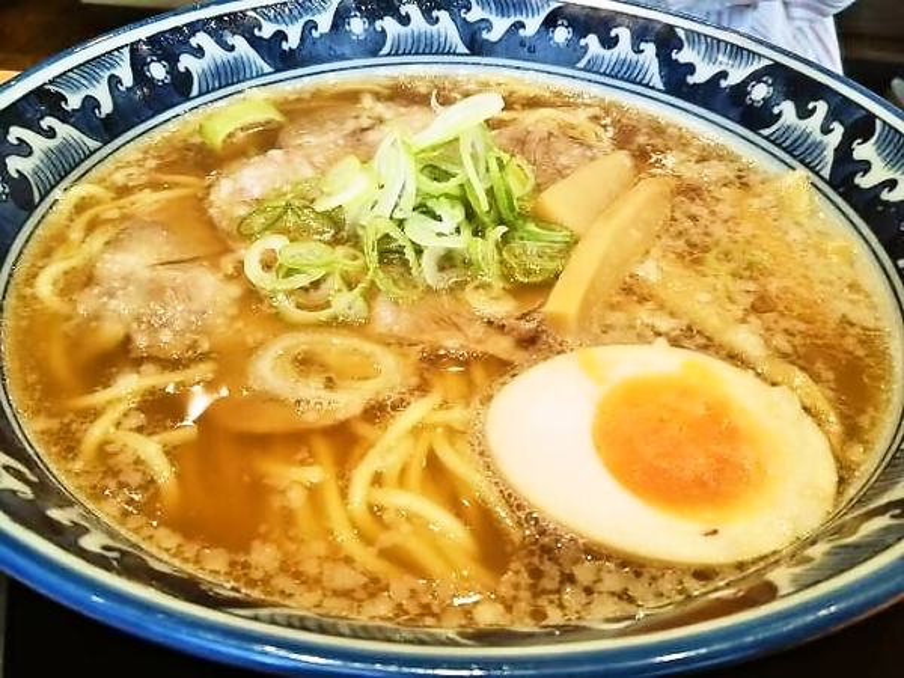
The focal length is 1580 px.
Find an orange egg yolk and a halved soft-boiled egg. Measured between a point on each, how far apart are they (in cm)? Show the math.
Orange egg yolk: at (680, 443), depth: about 24.6 cm
Halved soft-boiled egg: at (662, 454), depth: about 24.5 cm
Offset across the image: about 0.3 cm
Depth offset = 24.6 - 24.5 = 0.1 cm
Distance = sqrt(offset across the image^2 + depth offset^2) = sqrt(0.3^2 + 0.1^2) = 0.3 cm
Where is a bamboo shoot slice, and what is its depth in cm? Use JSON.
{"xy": [586, 192], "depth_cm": 29.9}
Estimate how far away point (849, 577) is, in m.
0.21
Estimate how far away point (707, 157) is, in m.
0.32
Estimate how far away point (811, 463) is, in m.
0.25
